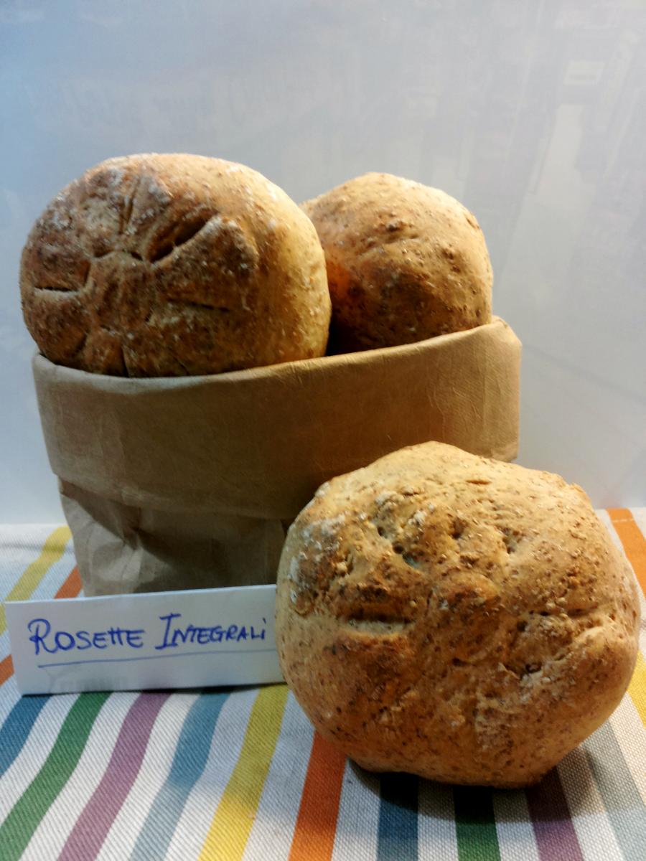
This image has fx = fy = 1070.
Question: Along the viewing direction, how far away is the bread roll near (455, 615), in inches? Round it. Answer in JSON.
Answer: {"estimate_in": 12}

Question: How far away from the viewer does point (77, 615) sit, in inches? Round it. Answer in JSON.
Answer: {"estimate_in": 15}

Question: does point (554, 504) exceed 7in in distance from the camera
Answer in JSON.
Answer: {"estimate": true}

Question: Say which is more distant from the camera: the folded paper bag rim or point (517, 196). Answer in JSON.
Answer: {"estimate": "point (517, 196)"}

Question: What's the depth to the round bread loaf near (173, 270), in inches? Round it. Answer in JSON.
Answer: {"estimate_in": 13}

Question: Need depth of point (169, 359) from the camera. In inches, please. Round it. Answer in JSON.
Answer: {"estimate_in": 14}

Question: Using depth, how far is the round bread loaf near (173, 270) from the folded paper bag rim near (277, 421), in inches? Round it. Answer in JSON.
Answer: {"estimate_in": 2}

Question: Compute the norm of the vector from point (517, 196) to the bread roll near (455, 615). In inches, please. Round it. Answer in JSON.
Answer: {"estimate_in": 9}

